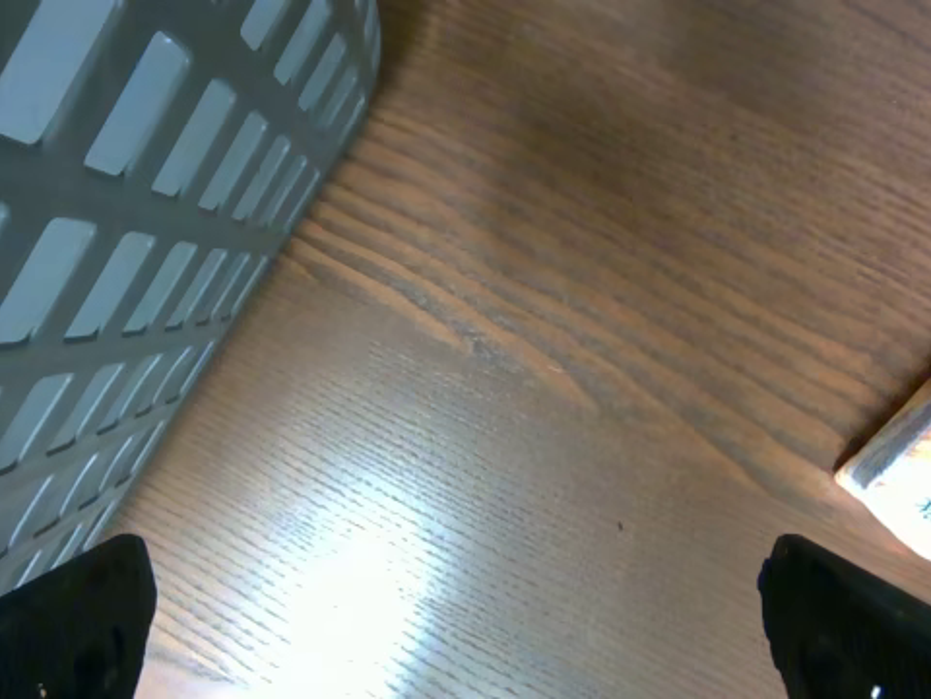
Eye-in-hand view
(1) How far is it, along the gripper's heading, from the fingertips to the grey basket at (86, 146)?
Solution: ~49 mm.
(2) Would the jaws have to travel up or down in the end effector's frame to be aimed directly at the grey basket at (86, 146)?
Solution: Up.
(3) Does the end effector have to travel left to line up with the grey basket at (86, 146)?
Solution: Yes.
